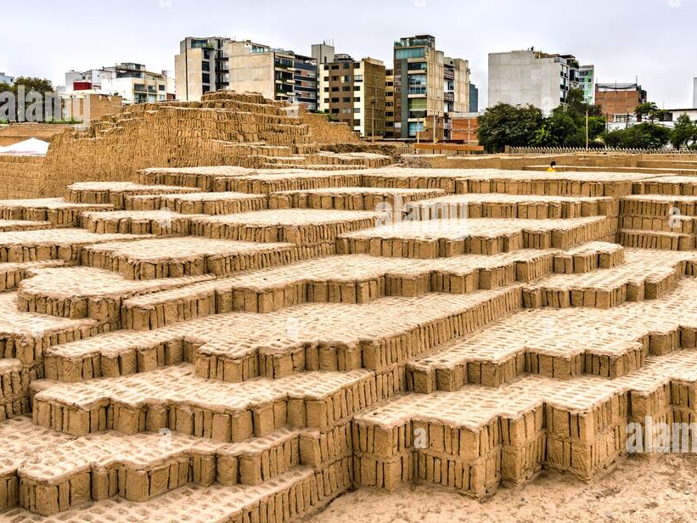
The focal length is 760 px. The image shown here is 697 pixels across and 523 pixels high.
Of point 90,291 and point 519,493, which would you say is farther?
point 90,291

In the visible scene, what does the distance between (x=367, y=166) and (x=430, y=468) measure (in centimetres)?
1202

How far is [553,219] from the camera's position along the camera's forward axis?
10656mm

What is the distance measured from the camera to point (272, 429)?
5493mm

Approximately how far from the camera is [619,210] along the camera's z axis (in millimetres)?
11710

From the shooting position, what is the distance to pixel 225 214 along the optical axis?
10.6 meters

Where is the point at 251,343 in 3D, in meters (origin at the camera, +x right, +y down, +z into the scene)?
(-0.76, 0.65, 6.16)

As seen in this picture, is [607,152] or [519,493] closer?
[519,493]

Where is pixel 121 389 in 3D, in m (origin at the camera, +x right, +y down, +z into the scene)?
(-1.68, 0.95, 5.87)

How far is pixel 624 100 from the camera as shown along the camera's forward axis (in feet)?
243

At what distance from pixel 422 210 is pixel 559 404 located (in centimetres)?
559

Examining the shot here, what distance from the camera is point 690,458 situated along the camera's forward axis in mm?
6180

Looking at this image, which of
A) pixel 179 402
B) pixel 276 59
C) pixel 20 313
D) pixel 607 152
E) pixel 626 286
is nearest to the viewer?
pixel 179 402

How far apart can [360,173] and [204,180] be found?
2.74 m

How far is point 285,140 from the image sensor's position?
19.6m

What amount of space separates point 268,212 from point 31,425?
5.42 meters

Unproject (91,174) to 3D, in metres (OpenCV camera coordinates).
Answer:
(-5.02, -1.71, 15.50)

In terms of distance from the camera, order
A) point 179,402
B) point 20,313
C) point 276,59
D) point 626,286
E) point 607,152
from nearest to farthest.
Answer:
point 179,402 → point 20,313 → point 626,286 → point 607,152 → point 276,59

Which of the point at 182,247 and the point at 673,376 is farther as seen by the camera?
the point at 182,247

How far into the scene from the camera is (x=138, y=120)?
17075 mm

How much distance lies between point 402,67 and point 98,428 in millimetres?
55943

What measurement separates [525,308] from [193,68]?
188ft

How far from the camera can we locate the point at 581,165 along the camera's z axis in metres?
18.6
